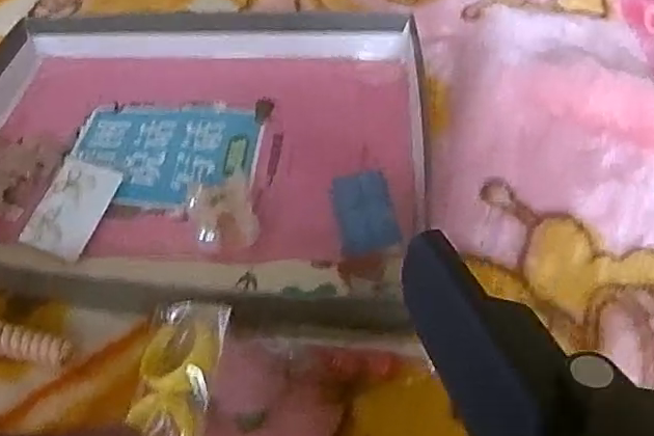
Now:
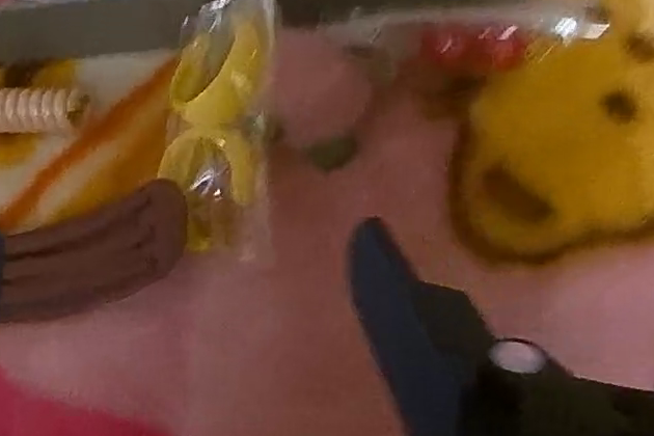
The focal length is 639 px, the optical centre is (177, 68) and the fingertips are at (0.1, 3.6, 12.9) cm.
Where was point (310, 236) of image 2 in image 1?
out of view
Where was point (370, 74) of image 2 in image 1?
[286, 370]
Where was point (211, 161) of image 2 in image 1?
[166, 419]
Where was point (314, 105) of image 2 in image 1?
[242, 387]
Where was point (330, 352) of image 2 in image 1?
out of view
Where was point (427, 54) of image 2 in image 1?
[328, 365]
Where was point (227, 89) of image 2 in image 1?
[184, 377]
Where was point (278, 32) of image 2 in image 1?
[226, 344]
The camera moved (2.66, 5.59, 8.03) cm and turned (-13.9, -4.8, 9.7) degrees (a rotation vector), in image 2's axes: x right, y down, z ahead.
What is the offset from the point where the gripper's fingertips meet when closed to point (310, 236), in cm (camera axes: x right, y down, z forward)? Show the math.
Same point in image 1: out of view, so can't triangulate
Depth ≈ 18.2 cm
Right of the camera ≈ 4.0 cm
Down from the camera ≈ 5.0 cm
From the fingertips = (right, down, depth) - fingertips = (4.0, 5.0, 18.2) - (0.1, 3.6, 12.9) = (3.9, 1.4, 5.3) cm
If I closed now, would that point be between the fingertips? no
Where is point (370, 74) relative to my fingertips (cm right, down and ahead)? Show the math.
Same point in image 1: (286, 370)
Lens distortion: too large to triangulate
Depth ≈ 18.5 cm
Right of the camera ≈ 5.8 cm
Down from the camera ≈ 0.2 cm
From the fingertips = (right, down, depth) - fingertips = (5.8, 0.2, 18.5) - (0.1, 3.6, 12.9) = (5.7, -3.4, 5.6) cm
If I closed now, would that point be between the fingertips? no
